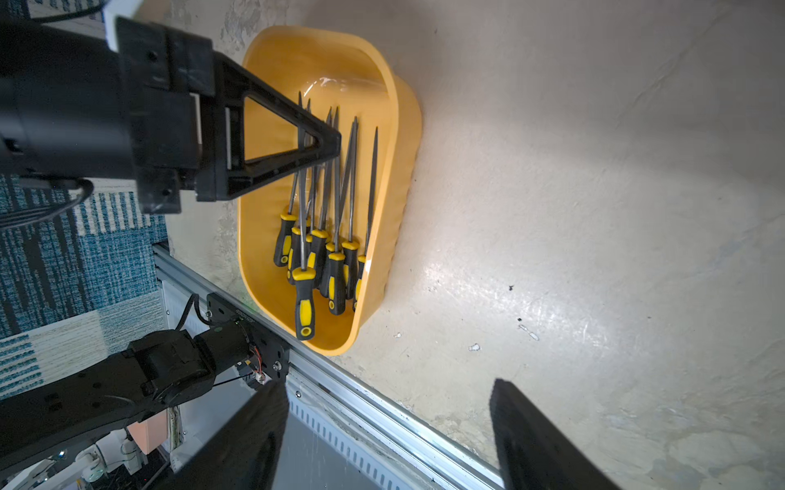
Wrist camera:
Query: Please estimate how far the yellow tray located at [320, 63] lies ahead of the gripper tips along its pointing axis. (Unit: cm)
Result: 24.0 centimetres.
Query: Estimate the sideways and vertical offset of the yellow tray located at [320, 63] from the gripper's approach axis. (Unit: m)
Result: 0.067 metres left, 0.113 metres up.
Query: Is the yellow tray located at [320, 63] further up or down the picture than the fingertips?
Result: Up.
